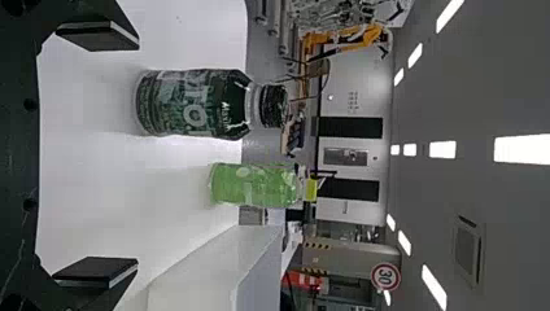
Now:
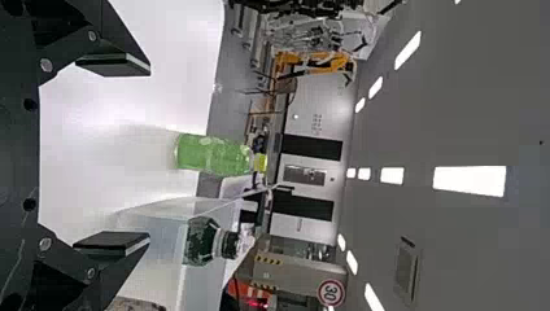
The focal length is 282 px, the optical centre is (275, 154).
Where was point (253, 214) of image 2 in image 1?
[300, 212]
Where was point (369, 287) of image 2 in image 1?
[425, 268]
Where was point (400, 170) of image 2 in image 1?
[451, 143]
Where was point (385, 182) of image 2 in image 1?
[435, 157]
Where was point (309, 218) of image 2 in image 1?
[354, 200]
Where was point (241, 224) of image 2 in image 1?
[288, 223]
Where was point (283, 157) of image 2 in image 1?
[321, 140]
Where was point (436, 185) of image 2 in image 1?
[497, 158]
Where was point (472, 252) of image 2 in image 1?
out of view
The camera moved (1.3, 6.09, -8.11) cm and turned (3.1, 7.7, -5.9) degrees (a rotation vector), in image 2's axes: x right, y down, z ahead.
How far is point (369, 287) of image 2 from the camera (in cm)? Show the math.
Same point in image 1: (425, 268)
Lens distortion: small
Corrected for the turn = (425, 268) rotated by (-3.1, -7.7, 5.9) degrees = (370, 292)
Disparity in y = 292 - 287 = 5 px, too small to triangulate
Depth by eye ≈ 557.4 cm
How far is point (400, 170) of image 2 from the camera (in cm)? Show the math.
Same point in image 1: (451, 143)
Lens distortion: small
Corrected for the turn = (451, 143) rotated by (-3.1, -7.7, 5.9) degrees = (402, 174)
Disparity in y = 174 - 170 = 4 px, too small to triangulate
Depth by eye ≈ 491.6 cm
